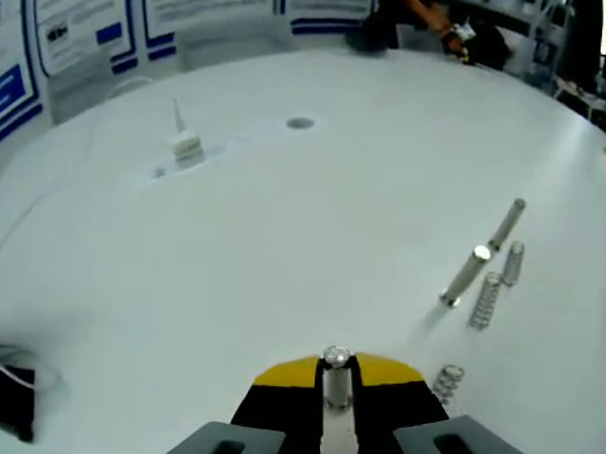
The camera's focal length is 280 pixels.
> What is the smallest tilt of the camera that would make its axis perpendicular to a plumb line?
46 degrees.
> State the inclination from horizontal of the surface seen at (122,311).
0 degrees.
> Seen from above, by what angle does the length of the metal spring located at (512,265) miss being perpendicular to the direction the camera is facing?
47 degrees.
